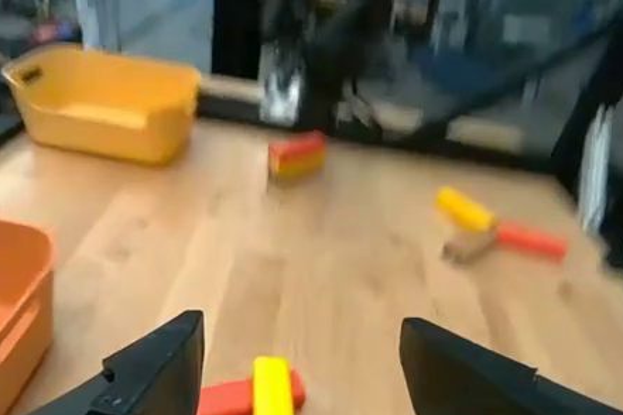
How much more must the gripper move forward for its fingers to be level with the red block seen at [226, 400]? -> 15.5 cm.
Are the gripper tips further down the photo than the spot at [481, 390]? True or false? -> False.
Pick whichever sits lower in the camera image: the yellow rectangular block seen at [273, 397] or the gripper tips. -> The yellow rectangular block seen at [273, 397].
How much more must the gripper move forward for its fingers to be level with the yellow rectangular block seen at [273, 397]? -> 14.5 cm.
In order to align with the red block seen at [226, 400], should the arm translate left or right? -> Left.
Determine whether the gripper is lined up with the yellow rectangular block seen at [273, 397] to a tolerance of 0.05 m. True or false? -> False.
